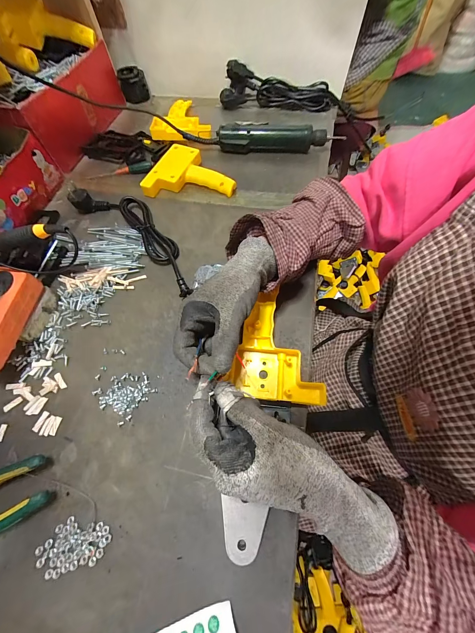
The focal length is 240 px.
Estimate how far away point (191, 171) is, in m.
0.44
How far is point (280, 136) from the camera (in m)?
0.47
